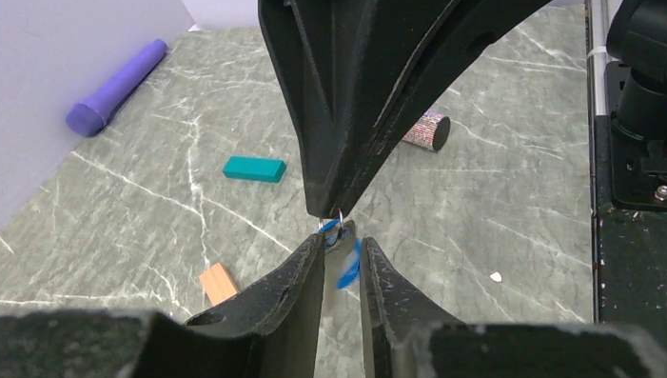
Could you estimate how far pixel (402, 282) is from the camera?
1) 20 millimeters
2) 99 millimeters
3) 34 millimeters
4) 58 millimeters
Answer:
2
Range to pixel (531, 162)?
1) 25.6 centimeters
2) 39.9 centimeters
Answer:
2
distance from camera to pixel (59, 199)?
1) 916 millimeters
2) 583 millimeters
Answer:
2
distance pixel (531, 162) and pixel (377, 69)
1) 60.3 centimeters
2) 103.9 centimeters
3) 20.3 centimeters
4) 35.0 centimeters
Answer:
4
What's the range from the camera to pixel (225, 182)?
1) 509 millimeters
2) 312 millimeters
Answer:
1
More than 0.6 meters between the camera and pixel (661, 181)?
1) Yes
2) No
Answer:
2
